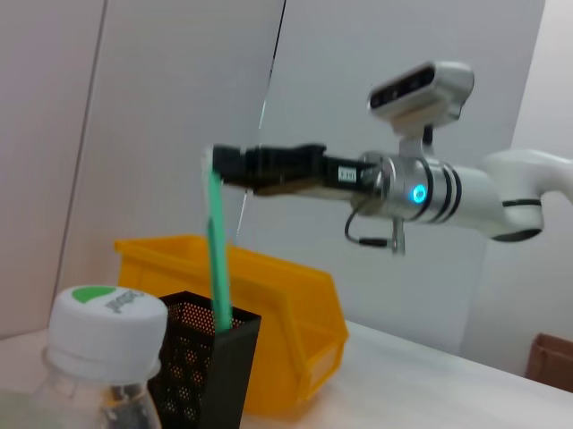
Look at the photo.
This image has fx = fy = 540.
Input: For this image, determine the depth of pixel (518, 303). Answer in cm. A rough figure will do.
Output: 263 cm from the camera.
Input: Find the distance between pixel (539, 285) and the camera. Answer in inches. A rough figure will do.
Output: Around 103 in.
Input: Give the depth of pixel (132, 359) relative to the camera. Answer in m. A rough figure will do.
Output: 0.15 m or so.
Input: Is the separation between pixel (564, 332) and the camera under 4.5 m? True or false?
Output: true
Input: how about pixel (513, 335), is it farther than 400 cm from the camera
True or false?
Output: false
